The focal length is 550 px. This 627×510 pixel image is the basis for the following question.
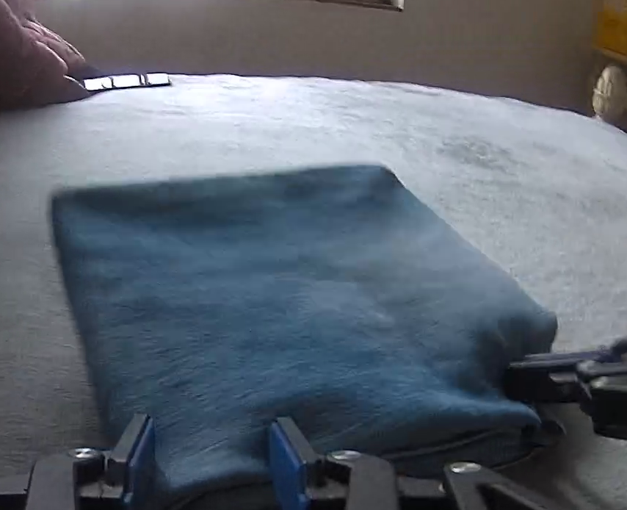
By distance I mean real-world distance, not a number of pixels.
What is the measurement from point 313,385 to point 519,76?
1.748 metres

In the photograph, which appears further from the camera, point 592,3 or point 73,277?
point 592,3

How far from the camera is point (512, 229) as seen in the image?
1.412 feet

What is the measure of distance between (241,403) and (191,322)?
4.2cm

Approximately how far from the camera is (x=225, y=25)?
4.514 feet

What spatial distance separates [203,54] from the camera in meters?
1.398

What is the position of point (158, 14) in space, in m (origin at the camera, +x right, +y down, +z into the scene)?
(-0.383, -0.647, 1.317)

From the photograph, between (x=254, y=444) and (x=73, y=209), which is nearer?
(x=254, y=444)

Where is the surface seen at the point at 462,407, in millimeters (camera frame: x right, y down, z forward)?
(50, 48, 171)

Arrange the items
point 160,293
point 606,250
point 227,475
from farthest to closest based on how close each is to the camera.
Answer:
point 606,250
point 160,293
point 227,475

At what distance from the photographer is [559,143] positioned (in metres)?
0.747

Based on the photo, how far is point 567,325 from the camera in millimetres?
315

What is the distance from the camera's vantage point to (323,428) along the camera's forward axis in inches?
6.16

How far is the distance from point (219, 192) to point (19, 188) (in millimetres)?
228

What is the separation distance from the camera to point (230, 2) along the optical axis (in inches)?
53.23

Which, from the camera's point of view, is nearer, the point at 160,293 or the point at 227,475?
the point at 227,475

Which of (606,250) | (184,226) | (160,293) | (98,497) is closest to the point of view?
(98,497)

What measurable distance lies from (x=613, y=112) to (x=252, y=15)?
0.943 metres

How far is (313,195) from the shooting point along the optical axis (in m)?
0.308

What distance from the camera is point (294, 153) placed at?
525mm

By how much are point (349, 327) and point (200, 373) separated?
0.219ft

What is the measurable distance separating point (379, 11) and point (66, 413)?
1498mm

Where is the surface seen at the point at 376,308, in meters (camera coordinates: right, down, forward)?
(0.027, 0.022, 0.232)
